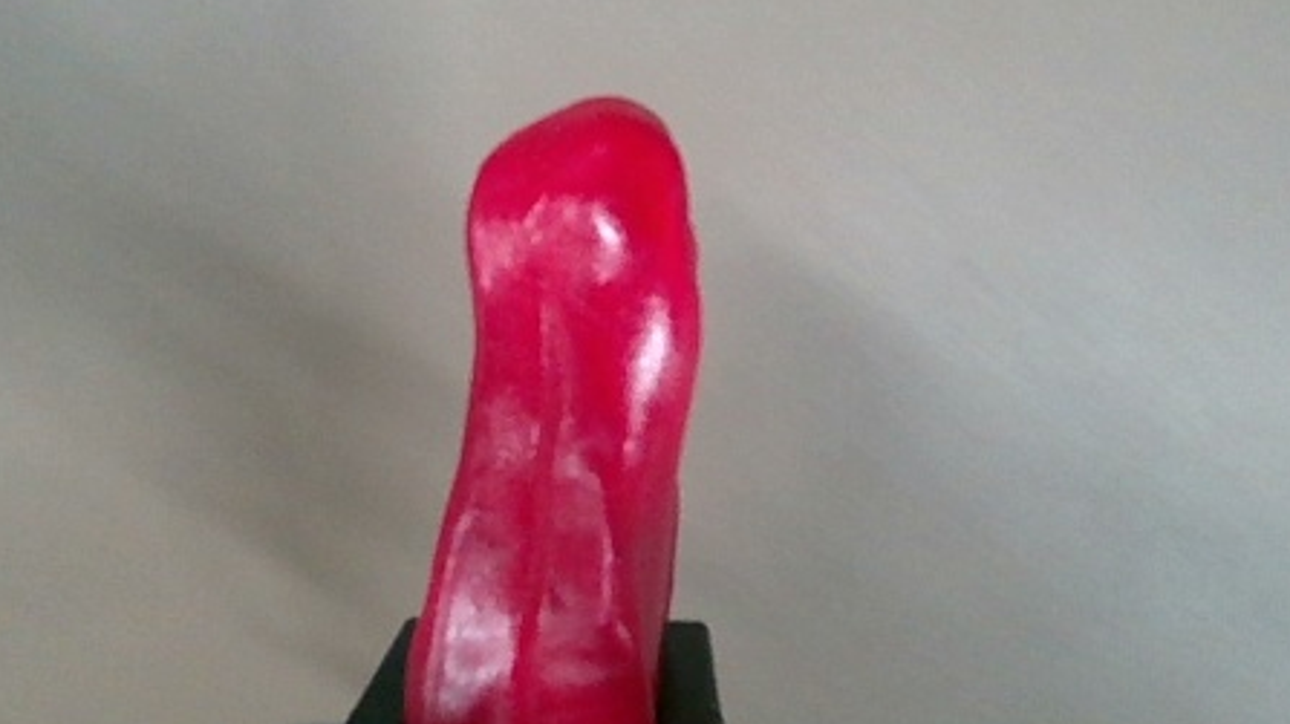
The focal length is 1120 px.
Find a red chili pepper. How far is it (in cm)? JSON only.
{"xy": [532, 670], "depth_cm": 12.0}
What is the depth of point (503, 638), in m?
0.120
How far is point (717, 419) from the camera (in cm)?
26.7
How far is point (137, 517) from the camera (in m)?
0.266
